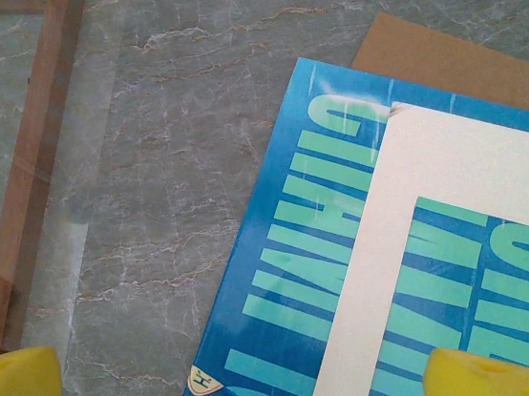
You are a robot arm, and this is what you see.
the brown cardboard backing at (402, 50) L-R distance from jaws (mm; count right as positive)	93
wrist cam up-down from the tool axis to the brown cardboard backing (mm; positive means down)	-70
